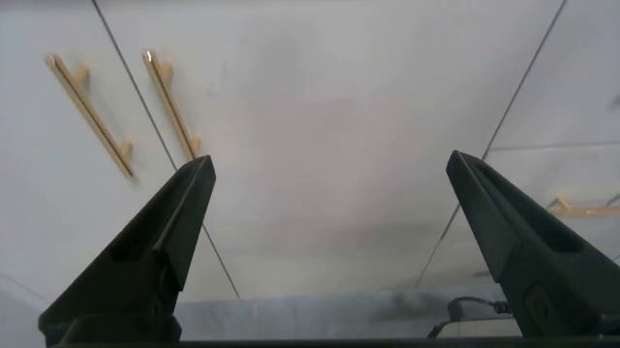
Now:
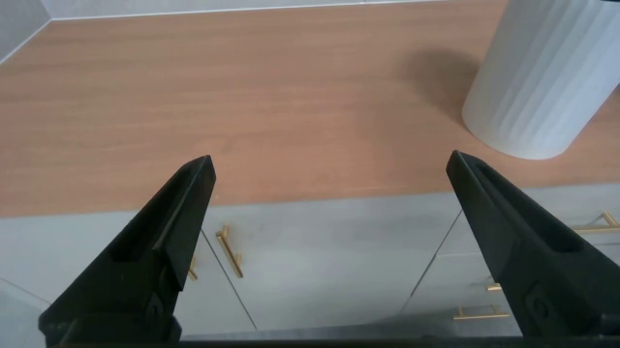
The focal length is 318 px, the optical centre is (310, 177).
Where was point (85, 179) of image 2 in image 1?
out of view
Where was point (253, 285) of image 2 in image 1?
[230, 215]
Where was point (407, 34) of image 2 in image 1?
out of view
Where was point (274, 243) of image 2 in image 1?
[253, 103]
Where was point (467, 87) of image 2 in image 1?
out of view
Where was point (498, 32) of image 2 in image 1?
out of view
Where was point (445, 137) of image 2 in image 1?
out of view
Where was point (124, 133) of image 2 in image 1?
out of view
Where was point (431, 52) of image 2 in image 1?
out of view
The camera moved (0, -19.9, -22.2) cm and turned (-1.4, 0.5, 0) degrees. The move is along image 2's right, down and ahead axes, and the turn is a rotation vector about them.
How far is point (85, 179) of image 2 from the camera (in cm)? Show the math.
In image 1: out of view, so can't triangulate
Estimated depth ≈ 43.5 cm
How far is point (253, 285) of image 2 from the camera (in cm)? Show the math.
In image 1: (230, 215)
Lens distortion: small
With the camera's turn undone = (230, 215) rotated by (1.4, -0.5, 0) degrees = (227, 207)
Shift in y = 207 - 285 = -78 px
Pixels from centre = 207 - 177 = 30 px
Depth = (focal length × move down - pixels from centre × move ahead) / shift = (318 × (-19.9) - 30 × (-22.2)) / (-78) = (-6328.2 - (-666)) / (-78) = -5662.2 / (-78) = 72.6 cm
